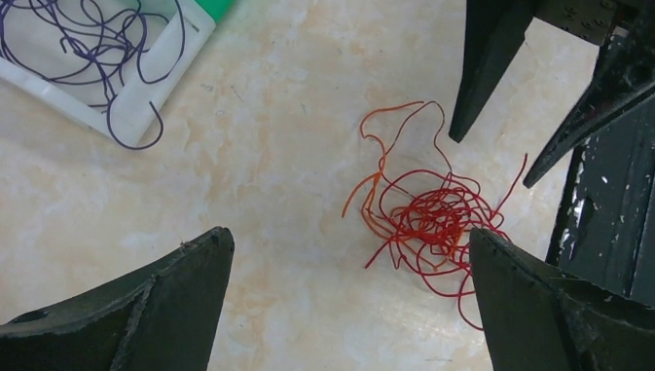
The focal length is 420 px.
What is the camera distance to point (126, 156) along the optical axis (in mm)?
343

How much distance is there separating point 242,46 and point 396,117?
146 millimetres

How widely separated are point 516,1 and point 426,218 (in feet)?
0.619

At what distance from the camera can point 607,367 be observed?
67 mm

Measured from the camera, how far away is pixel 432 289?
0.323m

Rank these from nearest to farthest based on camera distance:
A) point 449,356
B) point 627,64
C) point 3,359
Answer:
point 3,359, point 627,64, point 449,356

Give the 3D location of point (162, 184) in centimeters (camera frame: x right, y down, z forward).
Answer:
(-13.0, -0.1, 33.9)

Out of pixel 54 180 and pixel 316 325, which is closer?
pixel 316 325

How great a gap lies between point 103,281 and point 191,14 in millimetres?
212

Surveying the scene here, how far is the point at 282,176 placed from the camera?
34.2 cm

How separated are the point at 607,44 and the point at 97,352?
0.779 ft

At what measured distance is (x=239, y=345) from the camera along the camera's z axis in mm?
314

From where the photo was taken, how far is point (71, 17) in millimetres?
364

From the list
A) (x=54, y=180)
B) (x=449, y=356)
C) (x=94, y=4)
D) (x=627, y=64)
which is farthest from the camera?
(x=94, y=4)

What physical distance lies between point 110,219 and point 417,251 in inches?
9.44

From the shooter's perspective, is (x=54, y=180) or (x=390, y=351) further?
(x=54, y=180)

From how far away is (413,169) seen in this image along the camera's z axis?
345 millimetres

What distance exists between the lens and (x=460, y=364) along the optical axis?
31.3 centimetres

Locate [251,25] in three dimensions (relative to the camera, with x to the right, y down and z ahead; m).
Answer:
(-0.066, -0.139, 0.371)

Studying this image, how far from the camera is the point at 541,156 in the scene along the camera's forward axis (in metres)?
0.197

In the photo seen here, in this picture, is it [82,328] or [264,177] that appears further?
[264,177]

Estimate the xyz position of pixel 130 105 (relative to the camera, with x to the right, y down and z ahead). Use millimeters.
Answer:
(-140, -57, 308)

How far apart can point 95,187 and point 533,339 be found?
33.5cm
